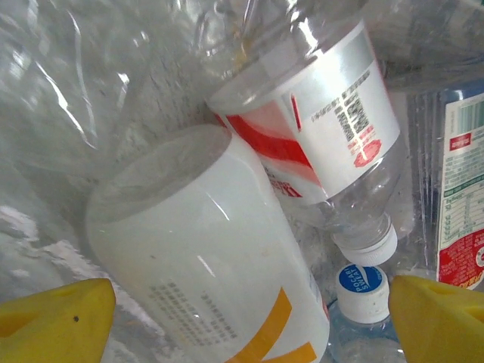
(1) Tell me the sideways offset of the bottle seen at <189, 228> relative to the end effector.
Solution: Should be 1.7 cm left.
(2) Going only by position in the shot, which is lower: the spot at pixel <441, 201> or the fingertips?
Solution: In the shot, the fingertips appear lower than the spot at pixel <441, 201>.
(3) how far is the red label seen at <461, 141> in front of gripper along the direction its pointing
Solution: About 7.0 cm.
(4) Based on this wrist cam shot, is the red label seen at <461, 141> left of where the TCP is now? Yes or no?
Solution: No
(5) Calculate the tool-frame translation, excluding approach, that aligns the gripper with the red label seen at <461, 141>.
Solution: Move 10.3 cm right and 2.8 cm up.
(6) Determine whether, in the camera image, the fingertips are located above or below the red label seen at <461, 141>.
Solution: In the camera image, the fingertips are below the red label seen at <461, 141>.
